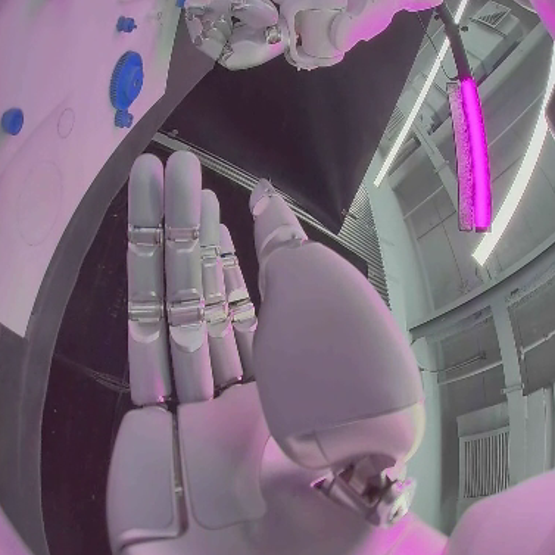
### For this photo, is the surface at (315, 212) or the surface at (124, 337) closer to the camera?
the surface at (124, 337)

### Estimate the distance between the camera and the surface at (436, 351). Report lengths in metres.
1.71m

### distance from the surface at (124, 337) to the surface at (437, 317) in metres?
2.20m

